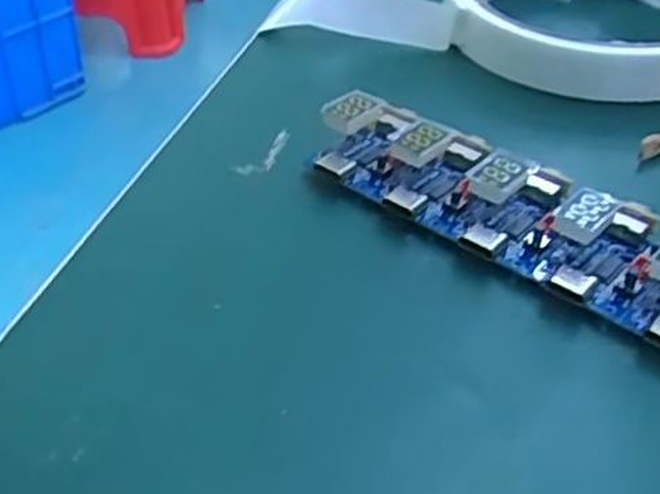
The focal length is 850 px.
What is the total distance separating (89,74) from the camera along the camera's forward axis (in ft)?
5.172

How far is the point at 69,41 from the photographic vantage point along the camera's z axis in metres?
1.493

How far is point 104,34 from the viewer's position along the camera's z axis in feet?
5.347

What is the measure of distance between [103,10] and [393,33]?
4.787 ft

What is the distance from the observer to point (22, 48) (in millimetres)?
1439

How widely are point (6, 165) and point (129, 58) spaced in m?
0.379

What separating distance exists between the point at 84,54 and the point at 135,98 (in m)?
0.127

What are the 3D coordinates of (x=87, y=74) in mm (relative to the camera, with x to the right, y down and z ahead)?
(-451, -320, 1571)

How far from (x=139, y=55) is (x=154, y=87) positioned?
0.263 feet

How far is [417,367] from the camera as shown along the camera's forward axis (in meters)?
0.245

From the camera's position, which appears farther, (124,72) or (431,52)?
(124,72)

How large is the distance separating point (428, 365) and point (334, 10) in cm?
11.6

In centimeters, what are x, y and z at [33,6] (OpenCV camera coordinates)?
(-49.6, -40.3, 141.4)

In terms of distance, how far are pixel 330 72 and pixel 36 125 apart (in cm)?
130.9

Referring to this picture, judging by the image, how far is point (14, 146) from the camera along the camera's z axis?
1.426m

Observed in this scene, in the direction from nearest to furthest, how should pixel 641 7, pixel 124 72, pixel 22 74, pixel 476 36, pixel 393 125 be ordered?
pixel 393 125 < pixel 476 36 < pixel 641 7 < pixel 22 74 < pixel 124 72

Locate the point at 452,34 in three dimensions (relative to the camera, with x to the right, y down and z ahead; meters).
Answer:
(0.038, -0.067, 0.269)

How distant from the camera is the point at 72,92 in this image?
154.4cm

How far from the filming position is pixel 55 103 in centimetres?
151.0

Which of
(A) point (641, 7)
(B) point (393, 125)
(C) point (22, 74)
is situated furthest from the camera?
(C) point (22, 74)

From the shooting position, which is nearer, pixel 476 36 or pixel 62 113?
pixel 476 36

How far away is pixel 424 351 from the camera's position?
9.37 inches
